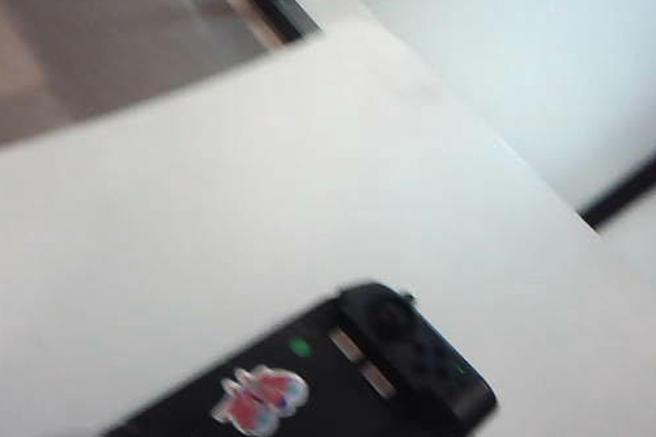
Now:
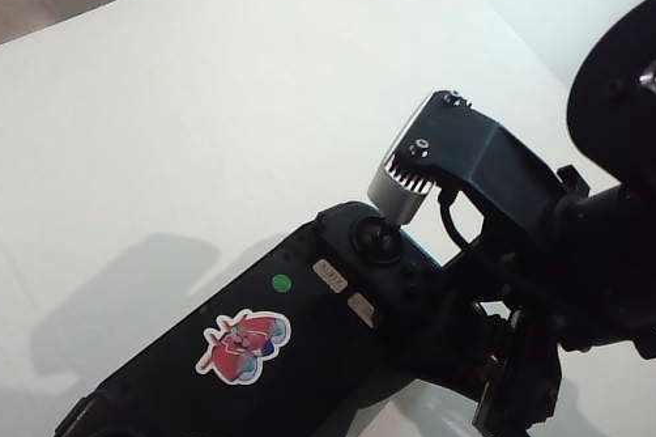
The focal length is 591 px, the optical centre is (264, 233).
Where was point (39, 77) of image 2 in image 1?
[86, 158]
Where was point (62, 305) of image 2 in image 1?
[92, 358]
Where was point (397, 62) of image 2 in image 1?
[402, 161]
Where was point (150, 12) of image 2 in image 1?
[185, 109]
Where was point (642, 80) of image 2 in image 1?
moved
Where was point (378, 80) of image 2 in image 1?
[384, 176]
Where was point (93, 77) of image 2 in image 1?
[132, 160]
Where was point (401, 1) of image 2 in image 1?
[404, 111]
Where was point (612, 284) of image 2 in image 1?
moved
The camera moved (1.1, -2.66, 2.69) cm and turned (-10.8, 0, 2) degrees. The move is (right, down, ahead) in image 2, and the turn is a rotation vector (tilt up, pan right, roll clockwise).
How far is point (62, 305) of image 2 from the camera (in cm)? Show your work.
Same point in image 1: (92, 358)
Lens distortion: small
Corrected for the turn = (92, 358) rotated by (10.8, 0, -2) degrees = (98, 251)
Shift in y = 251 − 305 = -54 px
Pixels from centre = 251 − 233 = 18 px
Depth = (focal length × move down − pixels from centre × move ahead) ÷ shift = (591 × (-2.66) − 18 × 2.69) ÷ (-54) = (-1572.06 − 48.42) ÷ (-54) = -1620.48 ÷ (-54) = 30.0 cm
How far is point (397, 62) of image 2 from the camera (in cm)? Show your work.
Same point in image 1: (402, 161)
Lens distortion: small
Corrected for the turn = (402, 161) rotated by (10.8, 0, -2) degrees = (403, 39)
Shift in y = 39 − 62 = -23 px
Pixels from centre = 39 − 233 = -194 px
Depth = (focal length × move down − pixels from centre × move ahead) ÷ shift = (591 × (-2.66) − (-194) × 2.69) ÷ (-23) = (-1572.06 − (-521.86)) ÷ (-23) = -1050.2 ÷ (-23) = 45.7 cm
